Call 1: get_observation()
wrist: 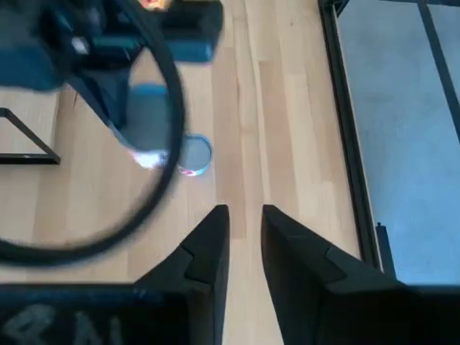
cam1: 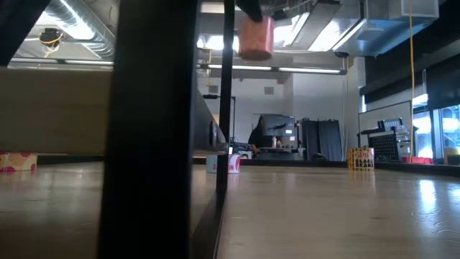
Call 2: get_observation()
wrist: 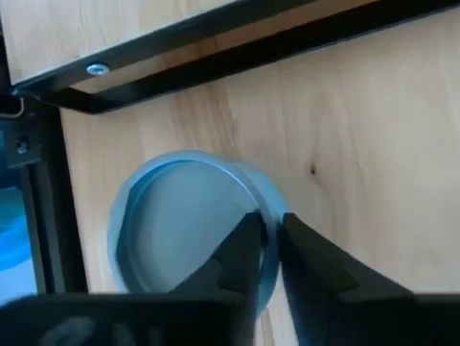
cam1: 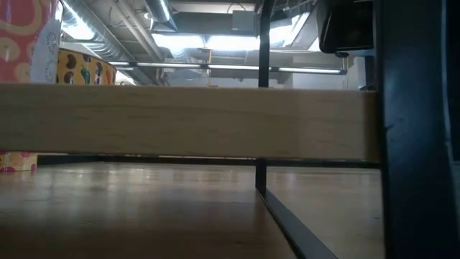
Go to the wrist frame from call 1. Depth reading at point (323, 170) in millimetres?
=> 571 mm
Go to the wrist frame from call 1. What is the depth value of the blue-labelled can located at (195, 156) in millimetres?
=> 507 mm
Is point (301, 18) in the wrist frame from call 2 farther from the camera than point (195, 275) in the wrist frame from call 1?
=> Yes
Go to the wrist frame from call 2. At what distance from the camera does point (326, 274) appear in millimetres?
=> 70 mm
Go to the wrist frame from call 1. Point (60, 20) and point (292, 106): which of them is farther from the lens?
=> Point (292, 106)
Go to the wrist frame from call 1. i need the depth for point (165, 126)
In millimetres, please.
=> 270 mm
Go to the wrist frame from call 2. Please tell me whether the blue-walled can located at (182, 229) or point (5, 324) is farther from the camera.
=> The blue-walled can located at (182, 229)
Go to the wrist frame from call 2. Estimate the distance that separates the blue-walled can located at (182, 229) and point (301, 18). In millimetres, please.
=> 95 mm
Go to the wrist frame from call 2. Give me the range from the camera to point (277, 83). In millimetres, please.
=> 127 mm
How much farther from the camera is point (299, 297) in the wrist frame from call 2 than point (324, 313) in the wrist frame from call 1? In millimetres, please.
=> 28 mm
